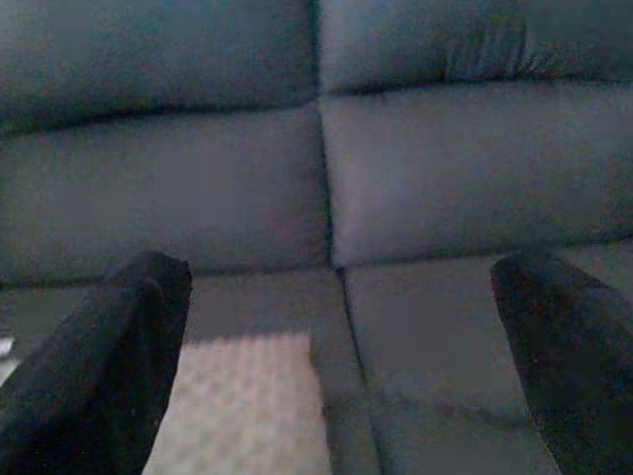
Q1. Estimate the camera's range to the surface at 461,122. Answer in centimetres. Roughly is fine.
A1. Approximately 69 centimetres.

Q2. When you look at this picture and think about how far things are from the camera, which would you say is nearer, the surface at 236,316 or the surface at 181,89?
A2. Going with the surface at 236,316.

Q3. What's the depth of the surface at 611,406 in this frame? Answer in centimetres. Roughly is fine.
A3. It's 7 centimetres away.

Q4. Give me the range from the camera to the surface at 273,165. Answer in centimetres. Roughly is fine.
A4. Depth: 70 centimetres.

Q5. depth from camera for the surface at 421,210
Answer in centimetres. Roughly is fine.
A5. Its depth is about 69 centimetres.

